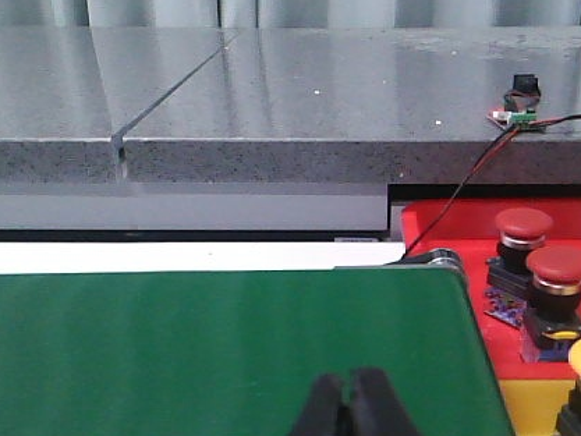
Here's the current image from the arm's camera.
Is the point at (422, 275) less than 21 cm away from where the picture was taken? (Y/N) N
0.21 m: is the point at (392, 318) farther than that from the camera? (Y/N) Y
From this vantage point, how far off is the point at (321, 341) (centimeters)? 34.0 cm
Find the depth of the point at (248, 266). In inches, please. 22.4 in
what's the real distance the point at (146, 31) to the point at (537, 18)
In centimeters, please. 63.8 cm
